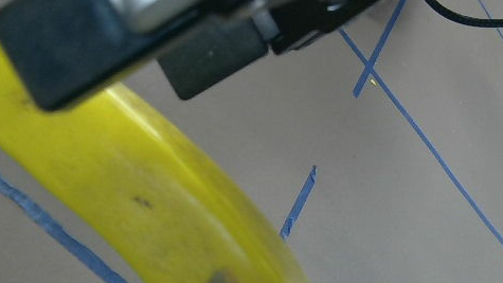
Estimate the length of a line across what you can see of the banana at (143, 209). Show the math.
True size: about 2.9 cm
Opposite edges: (108, 242), (205, 153)
Apparent size = sqrt((205 - 108)^2 + (242 - 153)^2) = 132 px
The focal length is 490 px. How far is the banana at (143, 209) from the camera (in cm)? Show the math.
Depth = focal length * true size / apparent size = 490 * 2.9 / 132 = 10.8 cm
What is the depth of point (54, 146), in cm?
11.0
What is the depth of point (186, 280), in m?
0.11
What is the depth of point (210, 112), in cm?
43.3
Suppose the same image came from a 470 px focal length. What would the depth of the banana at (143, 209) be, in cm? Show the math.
Depth = focal length * true size / apparent size = 470 * 2.9 / 132 = 10.3 cm
